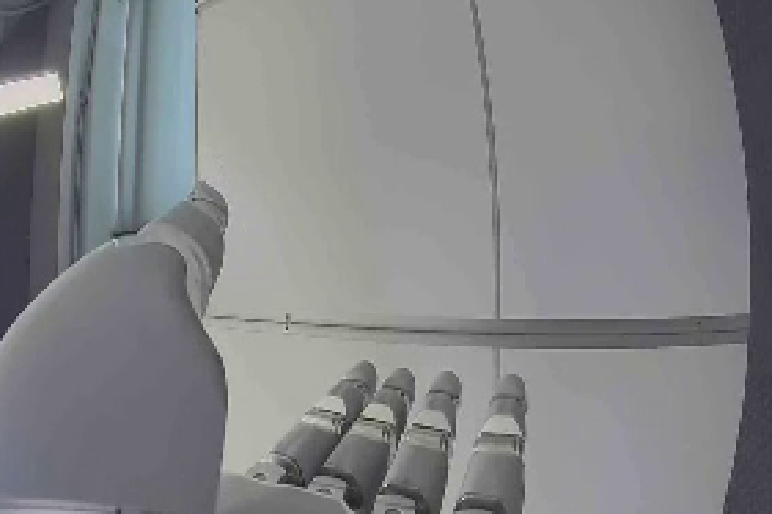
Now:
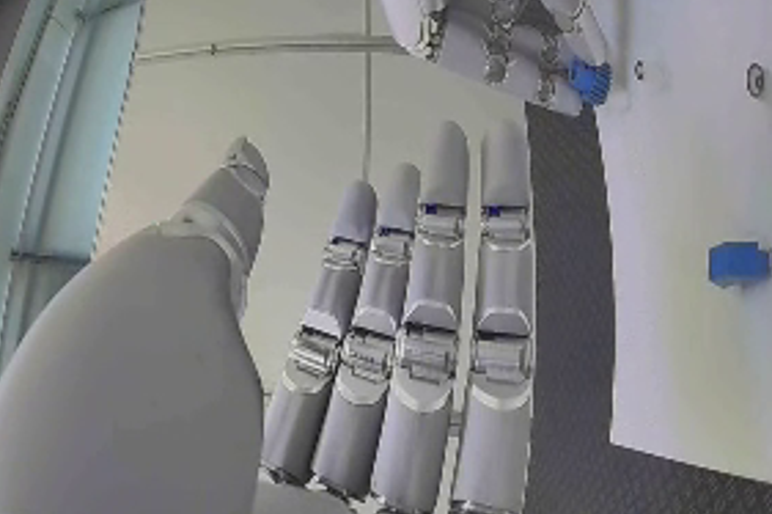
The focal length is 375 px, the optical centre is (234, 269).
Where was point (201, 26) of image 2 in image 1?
out of view
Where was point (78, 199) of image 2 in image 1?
[169, 164]
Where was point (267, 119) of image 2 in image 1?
[358, 26]
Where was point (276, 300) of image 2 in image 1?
[400, 226]
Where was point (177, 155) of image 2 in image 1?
[265, 91]
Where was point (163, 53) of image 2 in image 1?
out of view
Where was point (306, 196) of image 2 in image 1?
[417, 102]
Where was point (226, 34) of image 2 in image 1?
out of view
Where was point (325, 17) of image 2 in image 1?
out of view
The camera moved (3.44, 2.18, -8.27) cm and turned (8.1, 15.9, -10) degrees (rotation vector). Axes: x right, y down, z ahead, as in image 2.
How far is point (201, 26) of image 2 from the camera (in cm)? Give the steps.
Match in image 1: out of view, so can't triangulate
Estimated depth: about 113.2 cm
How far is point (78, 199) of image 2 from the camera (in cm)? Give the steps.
Match in image 1: (169, 164)
Lens distortion: too large to triangulate
Estimated depth: about 162.5 cm
